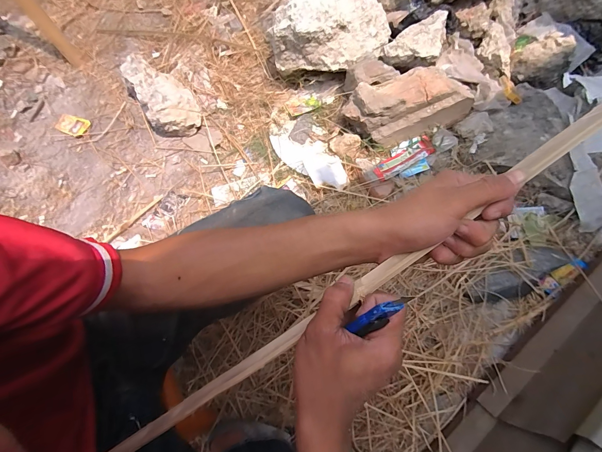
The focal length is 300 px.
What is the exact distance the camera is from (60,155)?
3.099 ft

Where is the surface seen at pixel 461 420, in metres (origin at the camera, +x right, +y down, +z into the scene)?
(0.348, 0.421, 0.643)

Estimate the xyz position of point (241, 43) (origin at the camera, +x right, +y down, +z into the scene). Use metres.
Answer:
(-0.212, -0.649, 1.056)

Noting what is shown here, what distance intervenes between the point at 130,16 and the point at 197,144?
60.7cm

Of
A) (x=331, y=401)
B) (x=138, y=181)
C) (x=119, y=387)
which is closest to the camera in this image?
(x=331, y=401)

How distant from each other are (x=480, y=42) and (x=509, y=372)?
1026 mm

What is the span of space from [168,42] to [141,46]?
0.097 meters

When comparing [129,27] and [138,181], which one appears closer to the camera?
[138,181]

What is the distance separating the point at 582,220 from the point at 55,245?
1.147 meters

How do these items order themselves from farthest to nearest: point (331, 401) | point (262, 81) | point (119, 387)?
1. point (262, 81)
2. point (119, 387)
3. point (331, 401)

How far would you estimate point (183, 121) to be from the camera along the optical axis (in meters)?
0.928

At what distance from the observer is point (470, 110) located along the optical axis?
907 millimetres

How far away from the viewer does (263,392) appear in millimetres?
717

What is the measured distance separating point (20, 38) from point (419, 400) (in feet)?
5.411

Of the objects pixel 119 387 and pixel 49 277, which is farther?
pixel 119 387

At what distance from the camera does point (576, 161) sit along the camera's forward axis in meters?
0.839

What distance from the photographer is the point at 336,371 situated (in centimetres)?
23.2

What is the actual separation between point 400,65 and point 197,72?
2.252 feet

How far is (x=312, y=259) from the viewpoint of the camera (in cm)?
28.4

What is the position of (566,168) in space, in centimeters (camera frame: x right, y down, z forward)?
(75.8, -16.3, 84.8)

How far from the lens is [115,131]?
3.188 ft

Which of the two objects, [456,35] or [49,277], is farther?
[456,35]

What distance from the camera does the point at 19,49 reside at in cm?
101.4
